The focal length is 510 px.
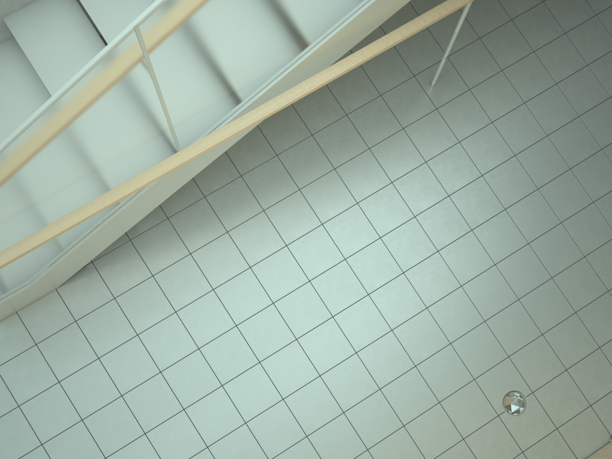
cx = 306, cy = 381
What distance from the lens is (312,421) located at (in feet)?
12.2

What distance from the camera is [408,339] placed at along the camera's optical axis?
12.5 ft

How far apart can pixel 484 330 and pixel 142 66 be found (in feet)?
9.22

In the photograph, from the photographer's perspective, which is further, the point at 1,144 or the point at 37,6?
the point at 37,6

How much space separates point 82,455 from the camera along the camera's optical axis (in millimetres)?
3609

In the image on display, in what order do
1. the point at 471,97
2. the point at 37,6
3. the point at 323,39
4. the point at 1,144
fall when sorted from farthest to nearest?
the point at 471,97
the point at 37,6
the point at 323,39
the point at 1,144

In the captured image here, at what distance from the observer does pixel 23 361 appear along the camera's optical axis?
3652 millimetres

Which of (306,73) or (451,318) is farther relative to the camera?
(451,318)

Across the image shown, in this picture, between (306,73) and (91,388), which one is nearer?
(306,73)

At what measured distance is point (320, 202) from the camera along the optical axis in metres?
3.89

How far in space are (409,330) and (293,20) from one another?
209 centimetres

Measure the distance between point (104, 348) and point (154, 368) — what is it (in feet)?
1.28

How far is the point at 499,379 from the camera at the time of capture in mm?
3828

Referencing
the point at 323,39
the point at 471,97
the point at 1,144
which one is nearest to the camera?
the point at 1,144

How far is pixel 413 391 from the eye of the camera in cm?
378

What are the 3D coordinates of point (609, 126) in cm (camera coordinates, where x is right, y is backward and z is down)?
(245, -409, -205)

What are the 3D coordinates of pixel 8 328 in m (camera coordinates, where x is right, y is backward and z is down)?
(-2.15, -3.67, -0.38)

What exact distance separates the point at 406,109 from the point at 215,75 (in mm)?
1897

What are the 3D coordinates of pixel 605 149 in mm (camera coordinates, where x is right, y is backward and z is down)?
(2395, -4065, -1856)

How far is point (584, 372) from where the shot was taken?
387 centimetres

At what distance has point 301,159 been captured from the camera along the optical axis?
3916mm

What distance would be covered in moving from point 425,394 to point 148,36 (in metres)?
2.74

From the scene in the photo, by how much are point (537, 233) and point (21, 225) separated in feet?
11.8
